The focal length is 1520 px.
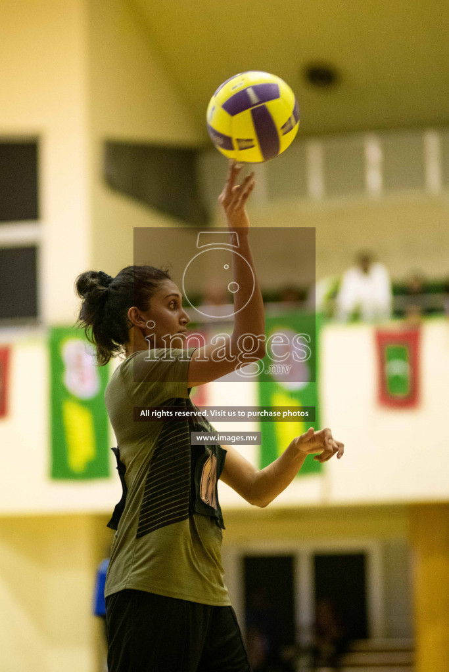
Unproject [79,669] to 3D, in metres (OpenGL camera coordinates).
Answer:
(-1.24, -2.88, -13.06)

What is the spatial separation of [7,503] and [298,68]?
18.9 ft

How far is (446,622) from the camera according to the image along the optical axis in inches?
490

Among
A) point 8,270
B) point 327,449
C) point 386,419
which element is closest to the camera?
point 327,449

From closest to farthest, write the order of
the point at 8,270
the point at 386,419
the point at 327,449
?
the point at 327,449
the point at 386,419
the point at 8,270

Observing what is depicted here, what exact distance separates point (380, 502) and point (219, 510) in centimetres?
798

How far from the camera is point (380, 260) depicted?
1844cm

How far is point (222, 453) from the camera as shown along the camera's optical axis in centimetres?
414

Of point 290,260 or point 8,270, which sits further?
point 290,260

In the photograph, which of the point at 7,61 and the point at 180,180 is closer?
the point at 7,61

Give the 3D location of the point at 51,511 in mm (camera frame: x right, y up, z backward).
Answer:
(-1407, -1432, -12359)

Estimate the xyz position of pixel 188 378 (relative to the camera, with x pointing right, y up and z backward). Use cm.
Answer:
(-8, -10, -349)

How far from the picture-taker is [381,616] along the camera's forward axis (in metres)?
16.1

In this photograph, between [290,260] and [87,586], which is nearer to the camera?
[87,586]

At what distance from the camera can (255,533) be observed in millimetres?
16344

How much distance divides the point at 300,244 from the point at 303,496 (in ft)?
23.8

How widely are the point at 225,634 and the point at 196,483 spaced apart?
376 mm

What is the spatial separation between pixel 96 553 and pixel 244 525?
349 centimetres

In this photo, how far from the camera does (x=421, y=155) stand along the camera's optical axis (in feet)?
57.1

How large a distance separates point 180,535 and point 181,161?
1392 centimetres

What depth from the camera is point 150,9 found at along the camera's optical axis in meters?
13.6

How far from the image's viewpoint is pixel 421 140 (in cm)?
1734

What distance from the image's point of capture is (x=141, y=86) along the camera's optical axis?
15609 millimetres
